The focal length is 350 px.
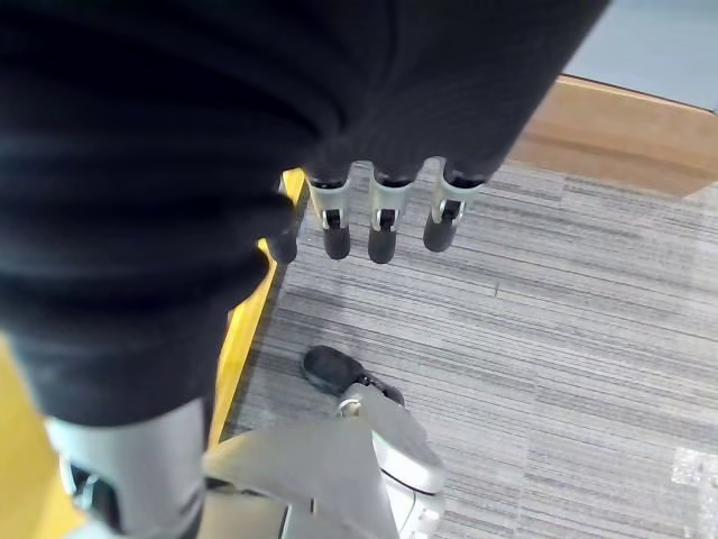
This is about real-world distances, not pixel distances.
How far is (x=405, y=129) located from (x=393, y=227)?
0.330 feet

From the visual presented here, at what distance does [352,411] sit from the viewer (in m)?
0.34

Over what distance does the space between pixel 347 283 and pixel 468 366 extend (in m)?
0.22

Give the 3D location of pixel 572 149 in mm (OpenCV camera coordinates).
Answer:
(337, -201, 522)

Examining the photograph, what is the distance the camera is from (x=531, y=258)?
1.842 ft

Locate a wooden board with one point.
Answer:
(628, 135)

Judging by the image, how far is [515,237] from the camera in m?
0.57

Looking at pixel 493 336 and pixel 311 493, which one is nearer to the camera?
pixel 311 493

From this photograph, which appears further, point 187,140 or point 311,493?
point 311,493

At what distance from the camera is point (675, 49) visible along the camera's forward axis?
1.146 feet

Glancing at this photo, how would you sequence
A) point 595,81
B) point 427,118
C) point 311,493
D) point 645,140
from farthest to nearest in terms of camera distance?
point 645,140, point 595,81, point 311,493, point 427,118

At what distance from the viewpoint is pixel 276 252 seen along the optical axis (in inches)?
7.44

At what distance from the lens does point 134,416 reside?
0.201 feet

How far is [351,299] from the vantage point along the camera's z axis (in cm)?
56.4

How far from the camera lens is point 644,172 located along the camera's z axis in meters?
0.53

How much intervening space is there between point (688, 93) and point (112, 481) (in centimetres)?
58.9

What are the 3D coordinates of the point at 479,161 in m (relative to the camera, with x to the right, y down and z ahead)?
(0.042, -0.038, 0.108)

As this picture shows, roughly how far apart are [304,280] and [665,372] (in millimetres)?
557
